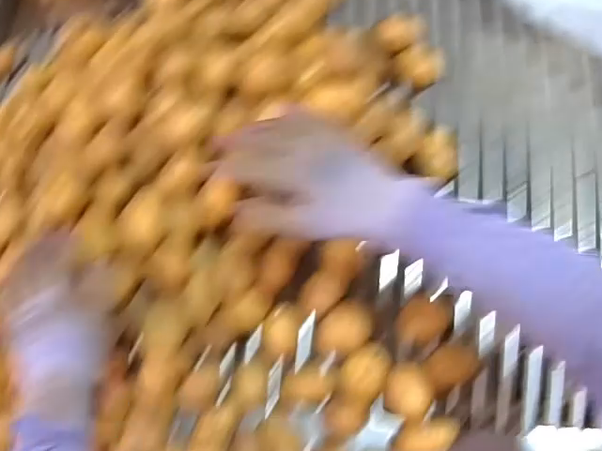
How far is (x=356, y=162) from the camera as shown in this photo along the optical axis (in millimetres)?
454

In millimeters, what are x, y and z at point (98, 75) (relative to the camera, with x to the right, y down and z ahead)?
(-234, -182, 633)

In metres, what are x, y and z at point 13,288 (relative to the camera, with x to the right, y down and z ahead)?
(-0.258, 0.052, 0.472)

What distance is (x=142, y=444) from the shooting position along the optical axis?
22.09 inches

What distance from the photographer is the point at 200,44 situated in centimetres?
64.1

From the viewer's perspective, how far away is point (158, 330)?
56.7 centimetres

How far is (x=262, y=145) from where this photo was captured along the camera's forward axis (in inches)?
19.19

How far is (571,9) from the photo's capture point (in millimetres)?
654

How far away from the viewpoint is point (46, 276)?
465mm

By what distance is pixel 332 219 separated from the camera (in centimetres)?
44.9

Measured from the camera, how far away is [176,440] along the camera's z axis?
60.0 cm

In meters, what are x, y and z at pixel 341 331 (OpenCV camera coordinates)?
(0.042, 0.109, 0.587)
